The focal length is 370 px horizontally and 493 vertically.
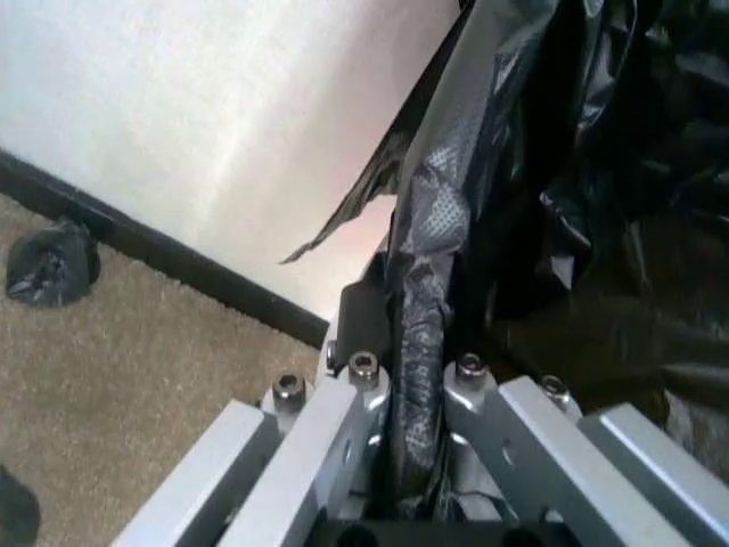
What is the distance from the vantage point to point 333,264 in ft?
1.459

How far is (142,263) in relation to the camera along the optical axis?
17.04 inches

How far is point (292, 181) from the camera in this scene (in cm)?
35.8

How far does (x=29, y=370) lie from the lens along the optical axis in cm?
34.4

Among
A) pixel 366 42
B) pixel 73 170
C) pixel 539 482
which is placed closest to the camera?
pixel 539 482

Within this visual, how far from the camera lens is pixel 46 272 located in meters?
0.369

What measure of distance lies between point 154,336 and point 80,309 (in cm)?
7.3

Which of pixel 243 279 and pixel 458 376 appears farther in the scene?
pixel 243 279

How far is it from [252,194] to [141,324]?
18.0cm

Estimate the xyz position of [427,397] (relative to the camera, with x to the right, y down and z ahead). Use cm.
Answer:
(1.7, 2.2, 9.1)

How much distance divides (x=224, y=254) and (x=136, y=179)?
0.359 ft

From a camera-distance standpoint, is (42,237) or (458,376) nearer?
(458,376)

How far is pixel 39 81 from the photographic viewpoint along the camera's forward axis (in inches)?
11.48

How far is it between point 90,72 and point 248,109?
12.1 cm

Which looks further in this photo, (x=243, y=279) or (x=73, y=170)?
(x=243, y=279)

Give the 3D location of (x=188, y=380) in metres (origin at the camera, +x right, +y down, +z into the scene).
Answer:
(-0.200, 0.090, 0.431)

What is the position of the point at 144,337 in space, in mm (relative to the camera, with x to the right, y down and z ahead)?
(-243, 51, 415)

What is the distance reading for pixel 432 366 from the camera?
93 mm

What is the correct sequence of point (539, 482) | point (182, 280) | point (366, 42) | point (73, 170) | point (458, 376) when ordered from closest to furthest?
1. point (539, 482)
2. point (458, 376)
3. point (366, 42)
4. point (73, 170)
5. point (182, 280)

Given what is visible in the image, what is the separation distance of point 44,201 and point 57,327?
0.320 feet

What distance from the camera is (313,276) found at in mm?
460

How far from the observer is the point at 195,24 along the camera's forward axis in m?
0.262

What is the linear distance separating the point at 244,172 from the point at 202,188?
0.049 meters
